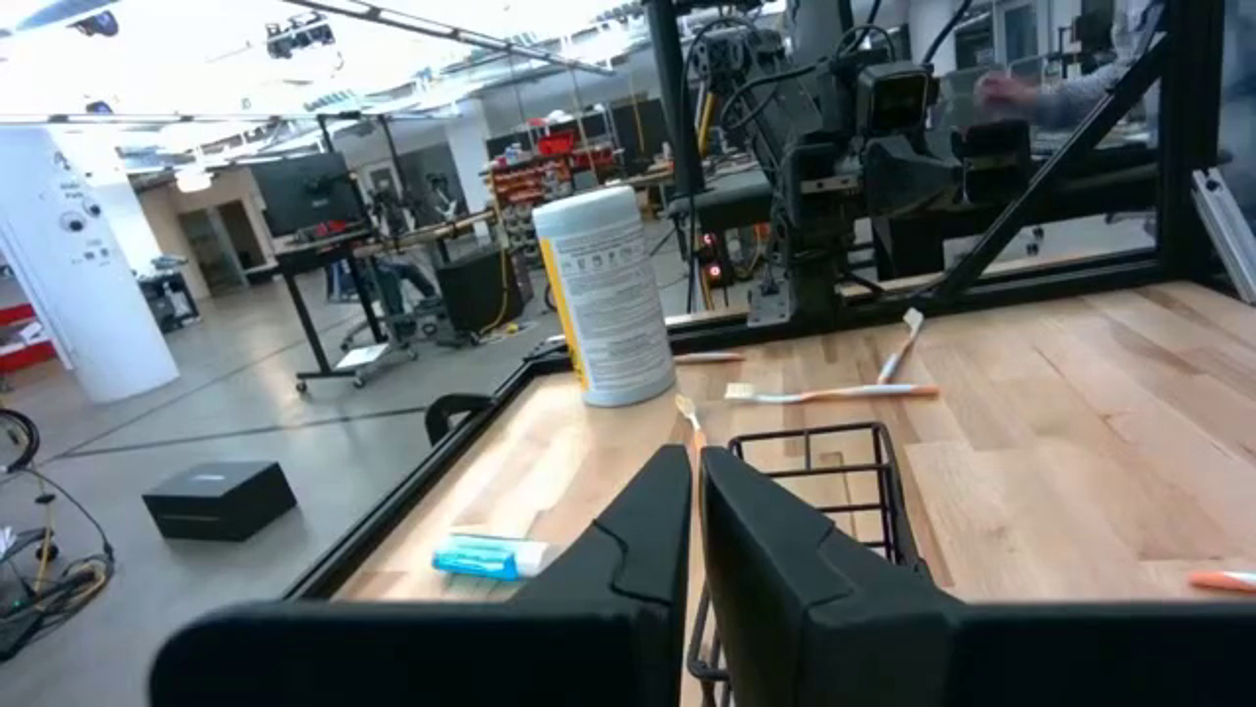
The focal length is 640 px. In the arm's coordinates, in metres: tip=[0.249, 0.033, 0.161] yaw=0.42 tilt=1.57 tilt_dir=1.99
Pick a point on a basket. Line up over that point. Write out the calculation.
Basket: at (825, 489)
Going straight down, the gripper lands: below the image
Gap right in the image ≈ 0.075 m
Gap up in the image ≈ 0.266 m
Image right, in the arm's axes = (cos(yaw), sin(yaw)) = (cos(0.42), sin(0.42)) = (0.913, 0.408)
Image up, in the arm's axes = (-sin(yaw), cos(yaw)) = (-0.408, 0.913)
Move = gap right · image right + gap up · image up = 0.075 · (0.913, 0.408) + 0.266 · (-0.408, 0.913) = (-0.040, 0.273) m
New position = tip + move = (0.249, 0.033) + (-0.040, 0.273) = (0.209, 0.306) m
Length of the move = √((-0.040)² + 0.273²) = 0.276 m
Lined up before the move (within 0.02 m)? 0.276 ≥ 0.02, so no
